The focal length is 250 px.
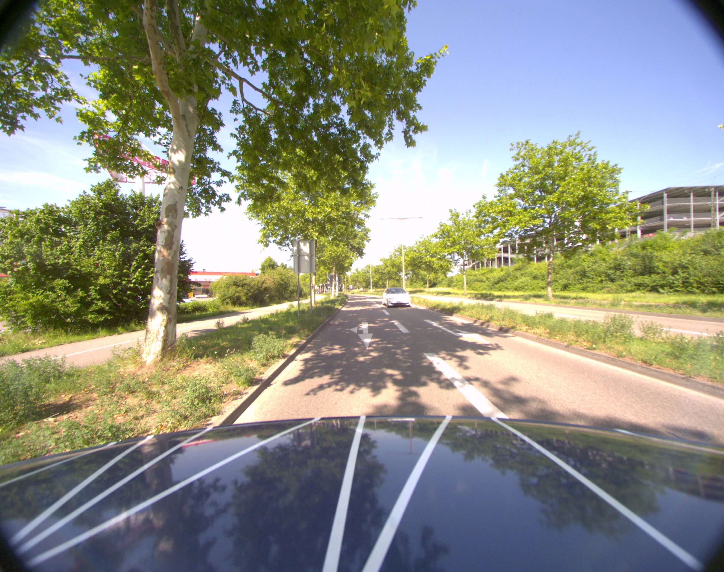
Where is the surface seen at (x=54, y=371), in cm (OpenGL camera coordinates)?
(-516, -138, -424)

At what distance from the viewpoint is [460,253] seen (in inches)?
1330

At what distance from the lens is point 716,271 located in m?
18.1

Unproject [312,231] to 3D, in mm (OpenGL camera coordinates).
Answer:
(-3889, 4369, -19461)

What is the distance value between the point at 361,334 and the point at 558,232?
59.5ft

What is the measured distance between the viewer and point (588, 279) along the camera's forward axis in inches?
1158

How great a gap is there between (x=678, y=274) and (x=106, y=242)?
36733mm

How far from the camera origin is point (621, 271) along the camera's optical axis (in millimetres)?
26908

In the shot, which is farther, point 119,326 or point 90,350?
point 119,326

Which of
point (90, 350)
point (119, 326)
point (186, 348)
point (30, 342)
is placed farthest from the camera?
point (119, 326)

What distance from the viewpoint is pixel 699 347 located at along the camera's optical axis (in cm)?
460

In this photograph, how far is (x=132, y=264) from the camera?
1127 centimetres

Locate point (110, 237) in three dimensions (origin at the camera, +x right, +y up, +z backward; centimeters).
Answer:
(-1053, 212, -1057)

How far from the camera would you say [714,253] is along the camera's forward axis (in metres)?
21.2

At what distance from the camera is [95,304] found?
10.0 metres

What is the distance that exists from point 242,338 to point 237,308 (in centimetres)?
1452

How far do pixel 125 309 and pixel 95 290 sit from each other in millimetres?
1250

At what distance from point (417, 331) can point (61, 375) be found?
8866mm

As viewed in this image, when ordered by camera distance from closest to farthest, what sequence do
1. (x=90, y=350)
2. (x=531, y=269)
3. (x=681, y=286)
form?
(x=90, y=350), (x=681, y=286), (x=531, y=269)

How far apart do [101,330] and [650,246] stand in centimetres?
4787

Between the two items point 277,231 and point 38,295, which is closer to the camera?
point 38,295

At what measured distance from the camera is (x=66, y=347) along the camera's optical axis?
26.6ft

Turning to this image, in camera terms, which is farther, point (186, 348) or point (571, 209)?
point (571, 209)
